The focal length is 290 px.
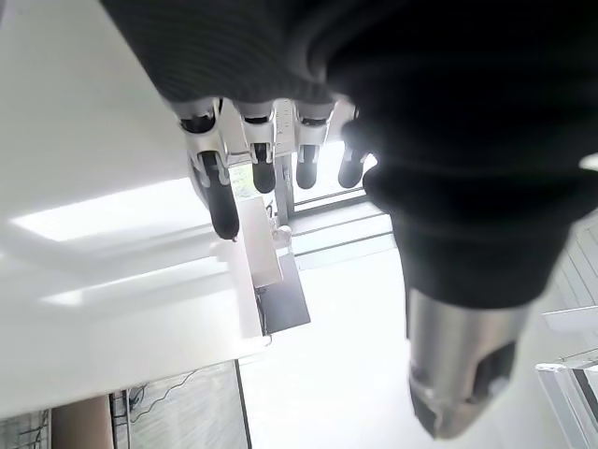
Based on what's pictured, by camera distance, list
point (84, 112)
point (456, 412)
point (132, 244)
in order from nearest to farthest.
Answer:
point (456, 412), point (84, 112), point (132, 244)

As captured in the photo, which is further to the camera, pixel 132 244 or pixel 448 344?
pixel 132 244

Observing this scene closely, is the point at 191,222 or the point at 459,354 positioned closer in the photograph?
the point at 459,354

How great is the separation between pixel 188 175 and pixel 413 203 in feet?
0.537

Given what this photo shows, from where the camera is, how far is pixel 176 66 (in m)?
0.070

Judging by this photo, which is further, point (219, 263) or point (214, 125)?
point (219, 263)

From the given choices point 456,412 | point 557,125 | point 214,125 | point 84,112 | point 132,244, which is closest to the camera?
point 557,125

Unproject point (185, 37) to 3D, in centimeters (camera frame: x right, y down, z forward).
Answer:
(-2.5, -4.3, 6.2)

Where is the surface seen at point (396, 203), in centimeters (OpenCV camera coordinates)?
(2.1, -0.9, 6.7)

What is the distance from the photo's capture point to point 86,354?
205 millimetres

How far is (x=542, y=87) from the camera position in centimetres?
4.2

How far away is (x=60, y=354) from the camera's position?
0.192 metres

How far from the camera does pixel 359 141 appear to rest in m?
0.067

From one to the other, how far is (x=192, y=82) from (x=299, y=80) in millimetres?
28

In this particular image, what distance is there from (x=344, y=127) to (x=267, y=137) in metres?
0.082

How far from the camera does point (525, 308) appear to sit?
6.0cm

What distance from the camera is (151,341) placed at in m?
0.228

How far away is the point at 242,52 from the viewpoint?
0.205 ft

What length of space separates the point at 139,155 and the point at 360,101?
0.518 feet

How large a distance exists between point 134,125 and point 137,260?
0.329ft

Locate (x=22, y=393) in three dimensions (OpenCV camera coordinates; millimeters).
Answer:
(-176, 94, 180)

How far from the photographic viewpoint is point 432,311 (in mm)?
65

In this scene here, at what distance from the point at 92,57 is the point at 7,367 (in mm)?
181
